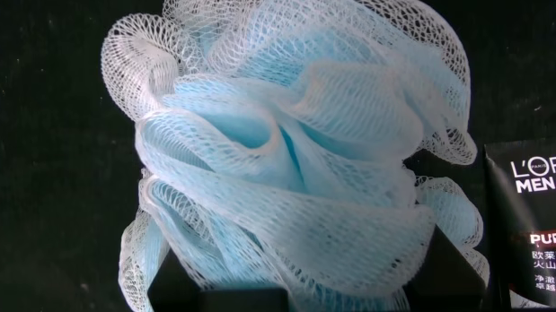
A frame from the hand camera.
sensor-to-point (48, 82) distance (m): 0.124
true distance point (48, 246) to point (99, 11) (m): 0.120
sensor-to-point (134, 55) distance (m): 0.088
